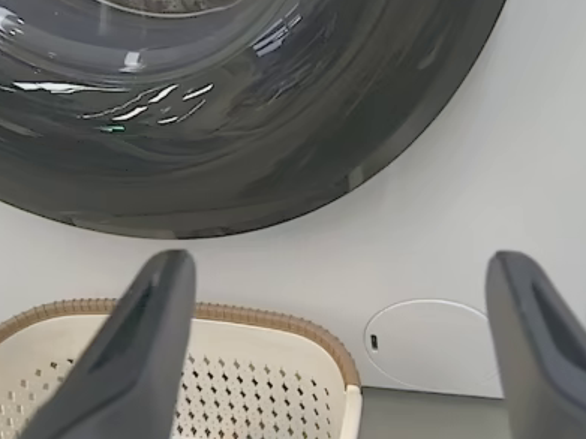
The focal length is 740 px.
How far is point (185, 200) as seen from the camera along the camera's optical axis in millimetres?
430

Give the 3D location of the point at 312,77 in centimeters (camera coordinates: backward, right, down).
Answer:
(-36.7, 1.0, -7.1)

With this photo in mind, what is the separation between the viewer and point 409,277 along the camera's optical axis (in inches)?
19.02

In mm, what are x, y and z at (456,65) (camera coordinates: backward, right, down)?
(-328, 74, -69)

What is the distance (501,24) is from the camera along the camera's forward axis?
35.8cm

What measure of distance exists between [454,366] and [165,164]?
0.25 m

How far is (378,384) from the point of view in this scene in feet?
1.85

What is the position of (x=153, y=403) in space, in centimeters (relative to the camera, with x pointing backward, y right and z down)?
(-8.5, -1.5, 2.1)

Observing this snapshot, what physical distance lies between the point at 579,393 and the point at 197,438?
527 millimetres

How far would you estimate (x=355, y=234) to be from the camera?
47.0 centimetres

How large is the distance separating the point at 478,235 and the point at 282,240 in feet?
0.41

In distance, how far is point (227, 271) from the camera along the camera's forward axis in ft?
1.70

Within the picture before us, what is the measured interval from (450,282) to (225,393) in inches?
7.14

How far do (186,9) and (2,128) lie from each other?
13.0 cm

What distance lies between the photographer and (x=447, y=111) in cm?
39.8

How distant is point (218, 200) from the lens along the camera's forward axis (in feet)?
1.38

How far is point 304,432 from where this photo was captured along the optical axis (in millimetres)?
523
